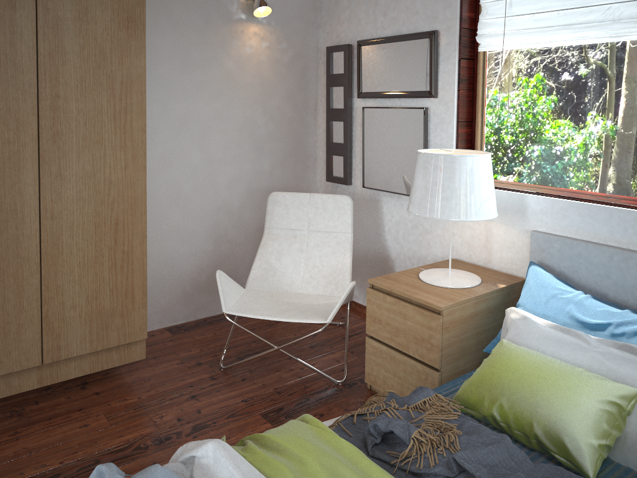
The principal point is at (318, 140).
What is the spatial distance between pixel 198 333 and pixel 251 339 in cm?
32

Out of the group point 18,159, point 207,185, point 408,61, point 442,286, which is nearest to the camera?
point 18,159

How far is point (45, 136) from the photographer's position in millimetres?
2181

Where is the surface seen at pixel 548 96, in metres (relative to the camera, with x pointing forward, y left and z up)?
(2.58, -1.09, 0.21)

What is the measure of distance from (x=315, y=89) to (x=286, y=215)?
1007 mm

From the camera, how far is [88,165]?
229 cm

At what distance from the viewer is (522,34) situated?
2614mm

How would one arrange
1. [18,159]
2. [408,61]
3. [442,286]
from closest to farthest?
1. [18,159]
2. [442,286]
3. [408,61]

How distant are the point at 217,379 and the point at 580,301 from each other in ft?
5.39

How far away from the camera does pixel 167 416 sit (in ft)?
7.43

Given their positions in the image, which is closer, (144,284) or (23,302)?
(23,302)

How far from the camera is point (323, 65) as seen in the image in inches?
146

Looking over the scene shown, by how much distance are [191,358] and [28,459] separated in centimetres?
90

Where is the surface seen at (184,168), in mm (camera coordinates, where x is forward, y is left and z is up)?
(3189, 788, -164)

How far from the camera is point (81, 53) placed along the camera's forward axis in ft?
7.37

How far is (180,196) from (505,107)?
1879mm

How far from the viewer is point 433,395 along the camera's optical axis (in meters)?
1.73

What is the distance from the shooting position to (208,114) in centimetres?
326

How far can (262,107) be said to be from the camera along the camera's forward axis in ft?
11.5

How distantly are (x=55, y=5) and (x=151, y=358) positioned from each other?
1.77m

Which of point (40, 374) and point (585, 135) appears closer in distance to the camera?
point (40, 374)

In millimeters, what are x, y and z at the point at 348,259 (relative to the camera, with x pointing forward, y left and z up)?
(2957, -164, -647)

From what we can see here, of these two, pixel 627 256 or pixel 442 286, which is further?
pixel 442 286
